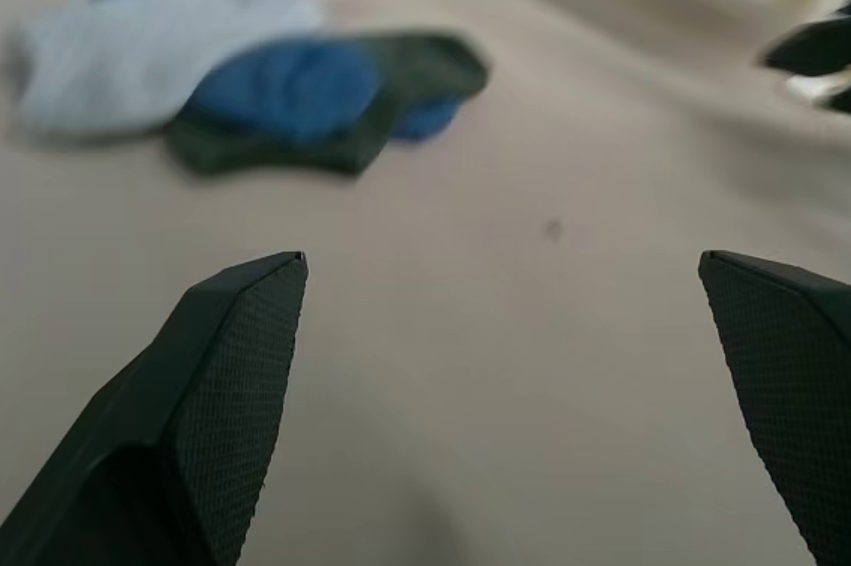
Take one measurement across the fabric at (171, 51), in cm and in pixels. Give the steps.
Physical span ≈ 14.9 cm
Edge pixels: (28, 87), (322, 15)
Apparent span = √((322 - 28)² + (87 - 15)²) = 303 px
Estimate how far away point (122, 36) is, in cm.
26.0
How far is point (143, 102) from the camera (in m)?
0.235
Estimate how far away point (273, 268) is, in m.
0.088
